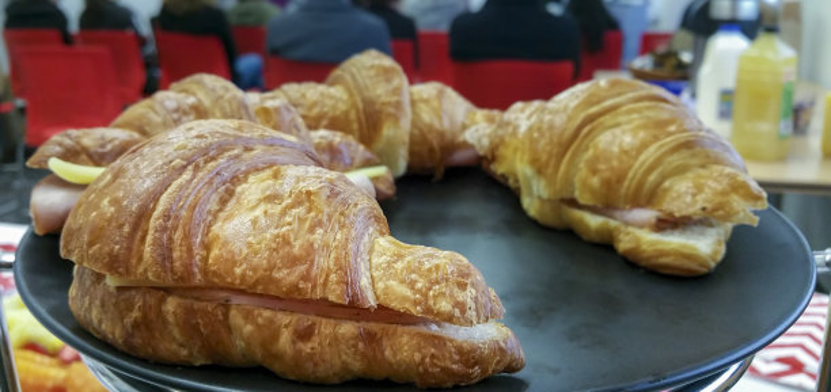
Question: the plastic bottle at <765, 98> how wide
I need it in m.
Answer: about 0.10 metres

Question: Tell me the actual length of the plastic bottle at <765, 98>. I need it in m.
Answer: about 0.24 metres

